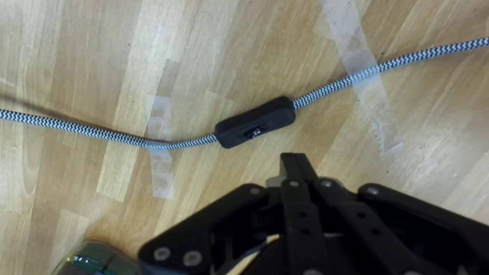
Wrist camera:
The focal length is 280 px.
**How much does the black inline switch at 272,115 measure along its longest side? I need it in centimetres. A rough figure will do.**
6 cm

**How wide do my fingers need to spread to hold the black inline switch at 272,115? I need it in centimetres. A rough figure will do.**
2 cm

